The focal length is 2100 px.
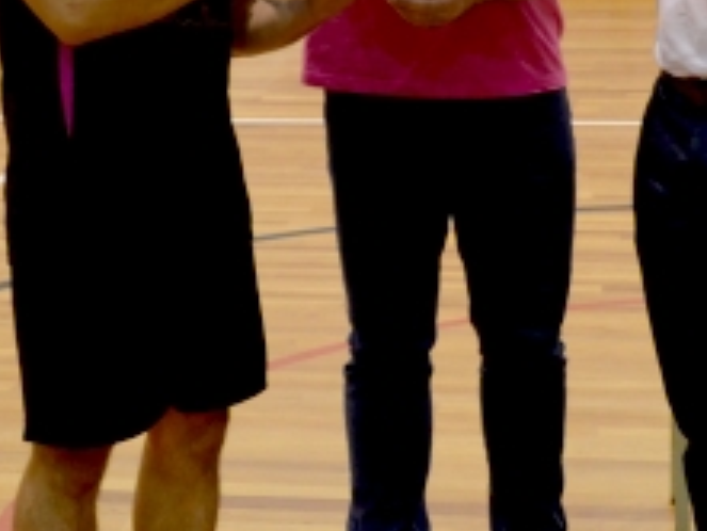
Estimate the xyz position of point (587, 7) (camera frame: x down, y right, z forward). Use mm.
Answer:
(-1762, 1598, 14303)

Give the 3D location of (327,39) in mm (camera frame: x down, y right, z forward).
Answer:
(-392, -44, 3631)

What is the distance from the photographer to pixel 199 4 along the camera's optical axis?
3.18 m

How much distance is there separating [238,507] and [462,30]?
139cm

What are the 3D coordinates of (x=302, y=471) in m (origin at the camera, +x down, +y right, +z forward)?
(0.46, -0.12, 4.75)

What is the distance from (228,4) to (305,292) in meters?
3.26

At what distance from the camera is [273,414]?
5.19 metres

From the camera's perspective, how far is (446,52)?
11.7 ft

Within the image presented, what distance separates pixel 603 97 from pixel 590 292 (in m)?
3.71

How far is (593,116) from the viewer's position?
9.36 m

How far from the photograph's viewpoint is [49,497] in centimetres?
320

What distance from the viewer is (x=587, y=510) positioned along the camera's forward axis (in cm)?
449

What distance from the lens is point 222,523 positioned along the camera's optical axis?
4428 millimetres

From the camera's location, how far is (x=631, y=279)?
6524mm

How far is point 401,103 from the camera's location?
360 cm
